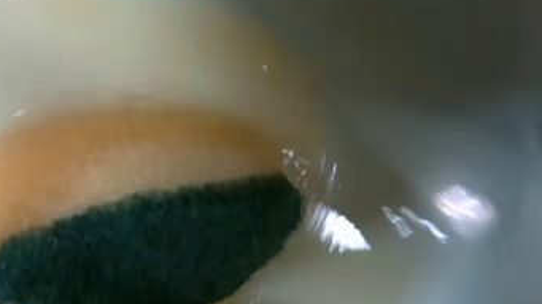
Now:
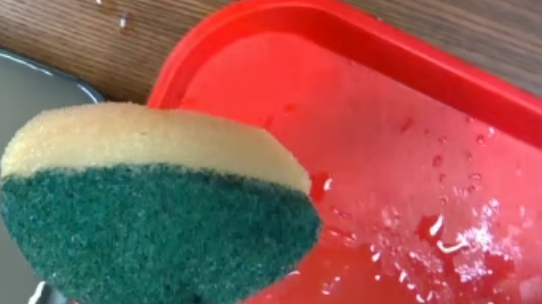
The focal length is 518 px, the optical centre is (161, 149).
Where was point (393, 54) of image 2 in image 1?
out of view
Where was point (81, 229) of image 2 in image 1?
moved
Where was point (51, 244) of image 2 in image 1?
moved
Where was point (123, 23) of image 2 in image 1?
out of view
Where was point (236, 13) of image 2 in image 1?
out of view
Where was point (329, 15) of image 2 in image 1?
out of view
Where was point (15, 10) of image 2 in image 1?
out of view
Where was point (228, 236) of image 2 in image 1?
moved
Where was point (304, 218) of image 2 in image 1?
on the gripper
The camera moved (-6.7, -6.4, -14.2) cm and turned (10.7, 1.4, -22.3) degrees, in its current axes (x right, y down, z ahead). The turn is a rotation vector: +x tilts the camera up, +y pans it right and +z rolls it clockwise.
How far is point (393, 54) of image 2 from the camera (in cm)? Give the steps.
Same point in image 1: out of view, so can't triangulate
Depth by eye ≈ 18.9 cm
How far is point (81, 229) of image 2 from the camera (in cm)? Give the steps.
Same point in image 1: it moved, so can't triangulate
Depth by eye ≈ 8.0 cm
